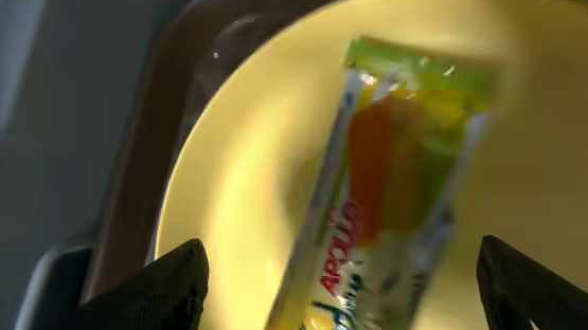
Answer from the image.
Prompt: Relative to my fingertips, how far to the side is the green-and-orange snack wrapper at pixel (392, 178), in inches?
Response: right 0.7

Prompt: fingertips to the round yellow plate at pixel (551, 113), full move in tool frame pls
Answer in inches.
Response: right 2.7, up 1.4, forward 1.2

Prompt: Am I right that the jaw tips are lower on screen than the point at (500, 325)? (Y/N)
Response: N.

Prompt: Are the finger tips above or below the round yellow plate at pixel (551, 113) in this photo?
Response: Below.

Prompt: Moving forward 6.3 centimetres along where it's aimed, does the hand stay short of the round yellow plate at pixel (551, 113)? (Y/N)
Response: N.

